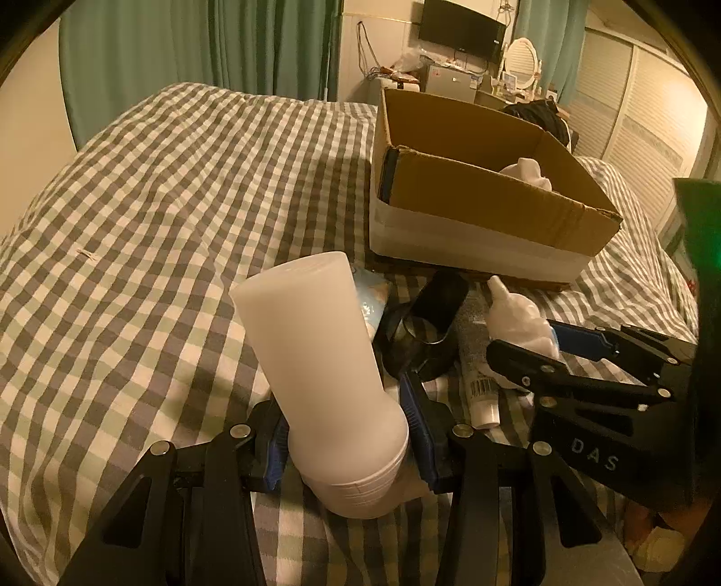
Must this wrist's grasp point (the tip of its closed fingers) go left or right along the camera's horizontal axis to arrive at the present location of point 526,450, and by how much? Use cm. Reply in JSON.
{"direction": "right", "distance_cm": 5.6}

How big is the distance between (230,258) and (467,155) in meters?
0.294

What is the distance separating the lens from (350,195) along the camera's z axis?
0.874 feet

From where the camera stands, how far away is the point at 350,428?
0.250 ft

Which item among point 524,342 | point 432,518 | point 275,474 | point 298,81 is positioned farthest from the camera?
point 298,81

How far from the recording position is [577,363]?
15.7 cm

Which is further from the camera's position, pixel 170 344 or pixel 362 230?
pixel 362 230

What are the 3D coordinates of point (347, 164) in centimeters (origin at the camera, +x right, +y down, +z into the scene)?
(-0.3, -16.7, 29.0)

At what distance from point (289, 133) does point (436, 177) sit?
0.230m

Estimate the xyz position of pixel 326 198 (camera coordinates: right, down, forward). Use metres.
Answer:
(-0.024, -0.109, 0.257)

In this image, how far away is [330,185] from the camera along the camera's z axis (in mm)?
268

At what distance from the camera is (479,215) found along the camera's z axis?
0.161m

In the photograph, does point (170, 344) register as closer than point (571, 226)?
Yes

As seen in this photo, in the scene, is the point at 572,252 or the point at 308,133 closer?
the point at 572,252

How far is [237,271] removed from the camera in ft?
0.608

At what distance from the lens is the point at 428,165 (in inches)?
5.42

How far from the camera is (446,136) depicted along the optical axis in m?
0.266

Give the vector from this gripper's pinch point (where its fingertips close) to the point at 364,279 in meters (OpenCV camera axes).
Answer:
(0.010, -0.056, 0.062)

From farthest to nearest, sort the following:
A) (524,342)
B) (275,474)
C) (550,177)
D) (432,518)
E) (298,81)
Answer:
1. (298,81)
2. (550,177)
3. (524,342)
4. (432,518)
5. (275,474)

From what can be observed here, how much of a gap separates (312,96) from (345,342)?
229.1 cm

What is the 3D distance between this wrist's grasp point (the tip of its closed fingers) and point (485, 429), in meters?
0.096

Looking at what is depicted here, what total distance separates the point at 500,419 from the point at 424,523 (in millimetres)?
85

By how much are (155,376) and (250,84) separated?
2.251 m

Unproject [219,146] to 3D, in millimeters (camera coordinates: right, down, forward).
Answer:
(-139, -173, 234)

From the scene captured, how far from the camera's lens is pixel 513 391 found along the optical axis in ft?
0.539

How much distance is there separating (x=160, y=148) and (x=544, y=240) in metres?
0.330

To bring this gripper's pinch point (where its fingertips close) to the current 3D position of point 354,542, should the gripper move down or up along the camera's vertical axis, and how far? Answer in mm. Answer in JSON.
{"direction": "down", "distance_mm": 65}
